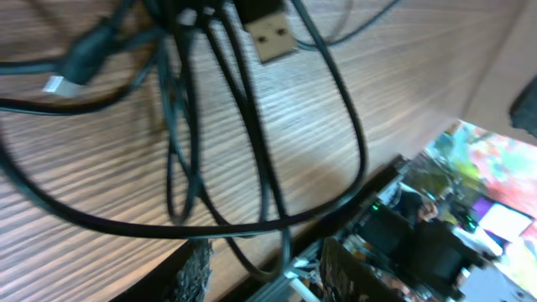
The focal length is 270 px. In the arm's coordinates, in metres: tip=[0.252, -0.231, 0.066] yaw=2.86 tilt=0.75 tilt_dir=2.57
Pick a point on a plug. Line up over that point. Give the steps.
Plug: pixel (262, 15)
Going straight down, the gripper lands at: (165, 145)
Gap right in the image ≈ 0.020 m
Gap up in the image ≈ 0.068 m
Image right, in the arm's axes = (cos(yaw), sin(yaw)) = (cos(2.86), sin(2.86)) = (-0.961, 0.278)
Image up, in the arm's axes = (-sin(yaw), cos(yaw)) = (-0.278, -0.961)
Move = gap right × image right + gap up × image up = 0.020 × (-0.961, 0.278) + 0.068 × (-0.278, -0.961) = (-0.038, -0.060) m
New position = tip + move = (0.252, -0.231) + (-0.038, -0.060) = (0.214, -0.291) m
Length of the move = √((-0.038)² + (-0.060)²) = 0.071 m
Lined up already (within 0.02 m)? 0.071 ≥ 0.02, so no
